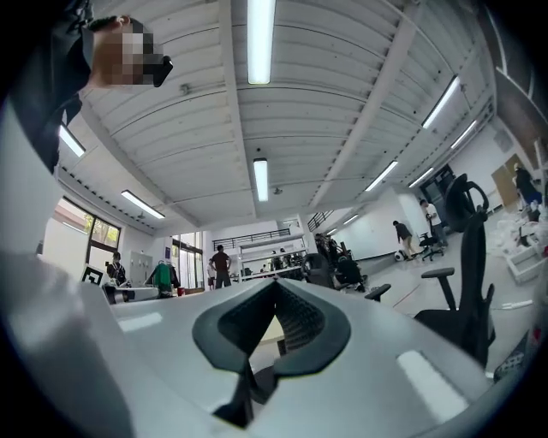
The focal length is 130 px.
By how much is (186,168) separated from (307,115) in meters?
2.091

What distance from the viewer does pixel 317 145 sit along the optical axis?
2.044m

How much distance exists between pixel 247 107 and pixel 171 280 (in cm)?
540.1

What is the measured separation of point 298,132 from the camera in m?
1.762

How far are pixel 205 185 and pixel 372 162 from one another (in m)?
3.907

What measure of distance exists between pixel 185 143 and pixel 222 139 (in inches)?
21.40

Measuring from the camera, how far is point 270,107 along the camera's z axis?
134.1cm

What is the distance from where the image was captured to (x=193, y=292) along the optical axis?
10.880 ft

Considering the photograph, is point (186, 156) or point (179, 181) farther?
point (179, 181)

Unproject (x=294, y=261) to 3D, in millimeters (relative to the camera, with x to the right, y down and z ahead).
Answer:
(446, 1183, 3184)

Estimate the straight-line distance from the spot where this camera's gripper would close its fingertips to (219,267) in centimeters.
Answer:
399.9

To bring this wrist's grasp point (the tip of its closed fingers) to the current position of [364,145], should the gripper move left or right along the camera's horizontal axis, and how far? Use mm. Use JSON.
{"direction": "right", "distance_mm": 1758}

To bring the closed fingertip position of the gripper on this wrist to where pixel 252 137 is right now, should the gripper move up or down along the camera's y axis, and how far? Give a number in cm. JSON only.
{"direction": "up", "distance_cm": 120.3}

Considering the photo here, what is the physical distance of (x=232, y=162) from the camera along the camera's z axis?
2.018 m

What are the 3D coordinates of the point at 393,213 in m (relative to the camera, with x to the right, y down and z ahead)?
(4.068, -0.070, 3.622)

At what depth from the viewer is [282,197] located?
3.461 meters

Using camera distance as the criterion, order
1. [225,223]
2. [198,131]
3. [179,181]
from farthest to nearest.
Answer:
[225,223], [179,181], [198,131]

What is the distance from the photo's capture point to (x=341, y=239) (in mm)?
6093

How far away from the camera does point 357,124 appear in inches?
64.15

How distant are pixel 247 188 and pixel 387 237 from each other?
5.145m

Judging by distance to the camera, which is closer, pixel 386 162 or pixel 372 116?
pixel 372 116

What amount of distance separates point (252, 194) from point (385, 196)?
15.136 ft

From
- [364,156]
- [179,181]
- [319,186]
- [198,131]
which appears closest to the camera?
[198,131]

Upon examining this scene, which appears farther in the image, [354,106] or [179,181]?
[179,181]

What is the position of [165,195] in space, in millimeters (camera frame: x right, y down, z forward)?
(-2416, -432, 2246)

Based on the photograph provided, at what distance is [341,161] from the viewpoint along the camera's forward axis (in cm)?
231.2

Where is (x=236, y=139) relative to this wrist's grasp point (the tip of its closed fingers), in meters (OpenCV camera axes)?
(-0.528, -1.044, 1.395)
